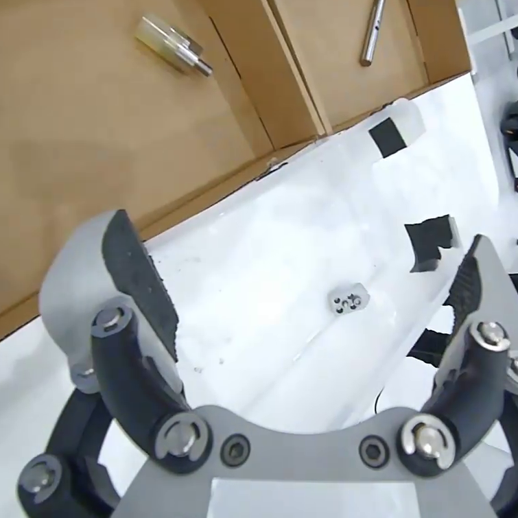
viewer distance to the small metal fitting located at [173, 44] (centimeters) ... 25
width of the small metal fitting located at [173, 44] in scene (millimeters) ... 26
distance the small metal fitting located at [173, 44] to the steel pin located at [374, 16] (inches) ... 11
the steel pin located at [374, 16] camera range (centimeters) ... 41
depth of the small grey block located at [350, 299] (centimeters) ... 35
